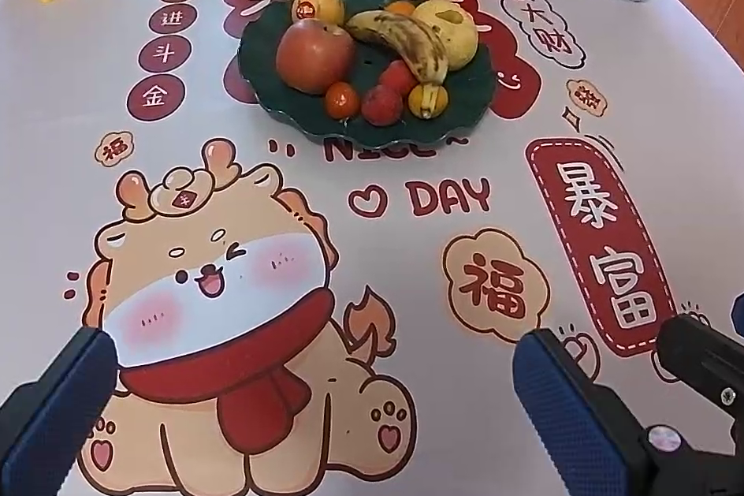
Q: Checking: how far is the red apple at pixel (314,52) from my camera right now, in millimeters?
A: 382 millimeters
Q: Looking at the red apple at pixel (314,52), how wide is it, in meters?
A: 0.063 meters
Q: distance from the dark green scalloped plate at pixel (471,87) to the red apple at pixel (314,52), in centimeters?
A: 15.2 centimeters
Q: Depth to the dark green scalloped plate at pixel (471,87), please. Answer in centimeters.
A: 42.1 centimeters
